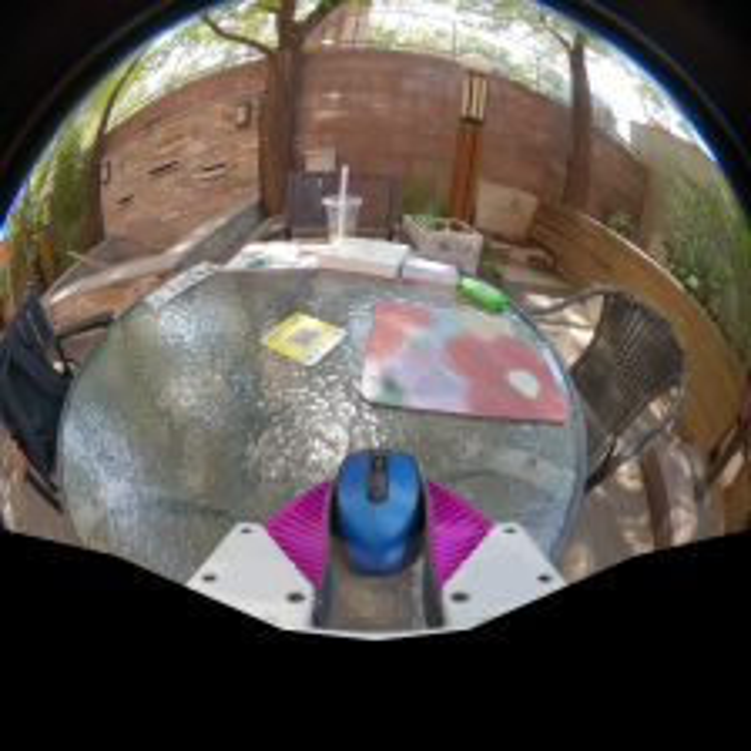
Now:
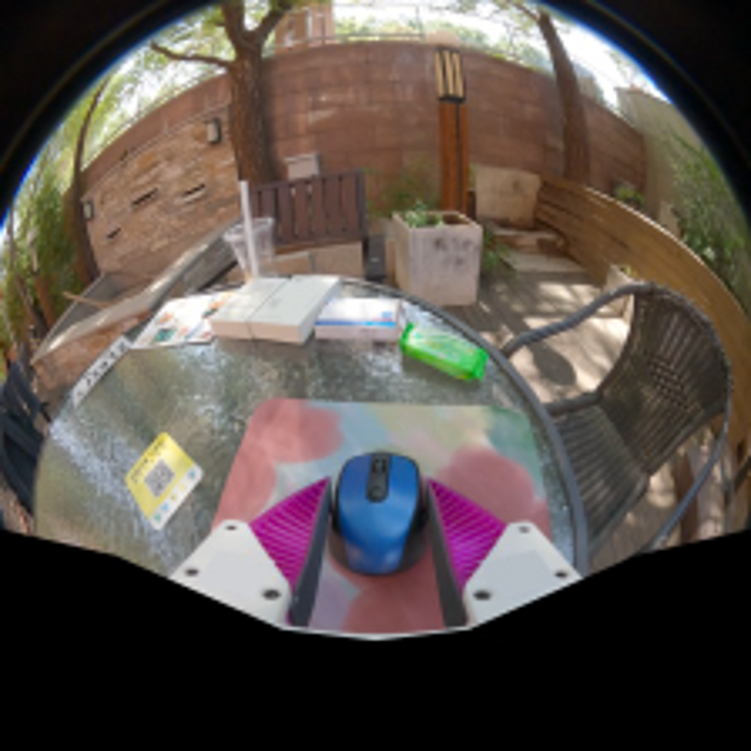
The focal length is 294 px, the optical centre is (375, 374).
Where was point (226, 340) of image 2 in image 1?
[330, 270]
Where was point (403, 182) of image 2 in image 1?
[411, 189]
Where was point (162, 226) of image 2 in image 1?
[176, 198]
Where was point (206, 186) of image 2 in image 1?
[226, 165]
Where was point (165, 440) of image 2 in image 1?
[301, 317]
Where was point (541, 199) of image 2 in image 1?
[536, 219]
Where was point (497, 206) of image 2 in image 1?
[495, 221]
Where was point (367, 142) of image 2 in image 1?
[383, 147]
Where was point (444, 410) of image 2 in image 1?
[487, 317]
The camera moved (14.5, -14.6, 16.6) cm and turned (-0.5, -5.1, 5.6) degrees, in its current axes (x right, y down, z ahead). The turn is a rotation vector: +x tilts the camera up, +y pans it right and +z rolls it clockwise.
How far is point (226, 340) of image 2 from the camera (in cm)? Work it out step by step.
Match in image 1: (330, 270)
Lens distortion: too large to triangulate
Depth ≈ 36.0 cm
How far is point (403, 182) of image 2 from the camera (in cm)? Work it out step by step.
Match in image 1: (411, 189)
Lens distortion: too large to triangulate
Depth ≈ 251.2 cm
